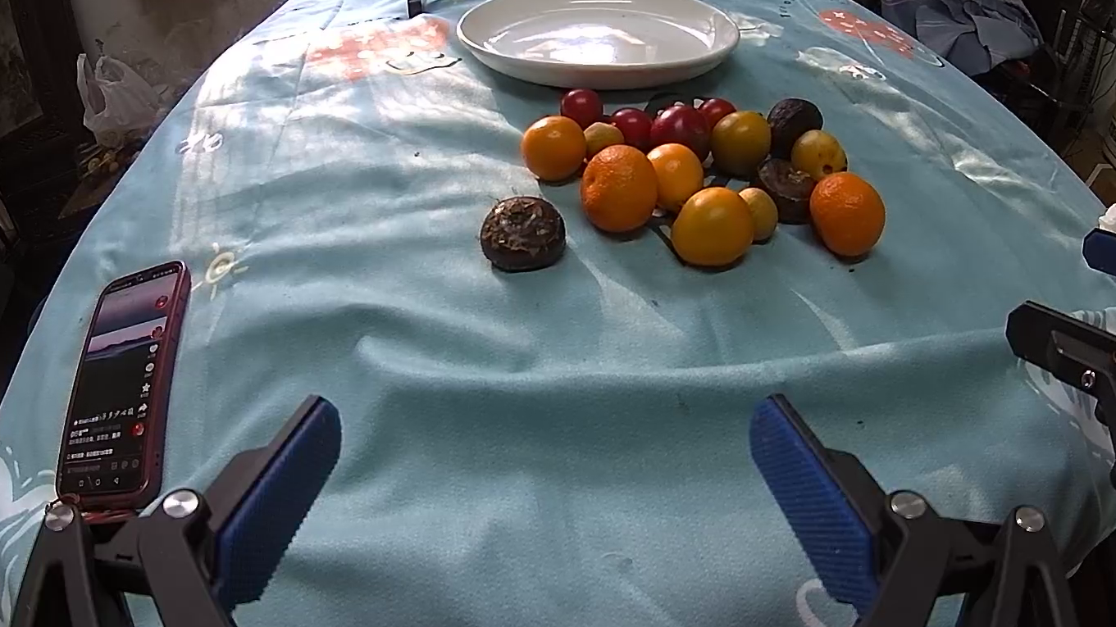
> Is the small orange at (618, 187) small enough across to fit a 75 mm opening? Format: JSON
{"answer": true}
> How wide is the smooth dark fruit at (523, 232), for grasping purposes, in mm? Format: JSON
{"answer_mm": 42}
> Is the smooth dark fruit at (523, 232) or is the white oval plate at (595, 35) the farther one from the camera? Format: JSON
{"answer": "white oval plate"}
